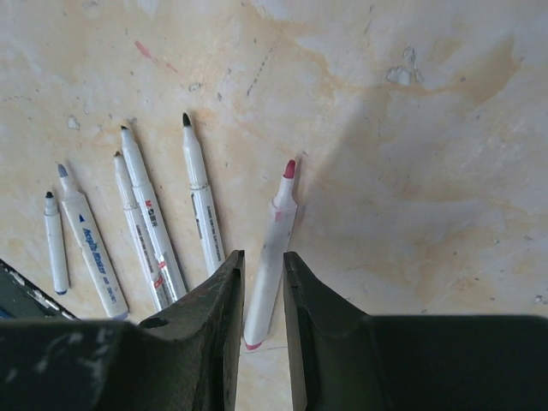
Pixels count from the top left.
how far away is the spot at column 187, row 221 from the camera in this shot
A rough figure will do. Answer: roughly 18 cm
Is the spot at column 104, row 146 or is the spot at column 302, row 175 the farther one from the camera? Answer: the spot at column 104, row 146
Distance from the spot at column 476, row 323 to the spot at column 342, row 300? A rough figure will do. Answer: roughly 6 cm
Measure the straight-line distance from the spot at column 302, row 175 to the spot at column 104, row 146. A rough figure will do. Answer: roughly 11 cm
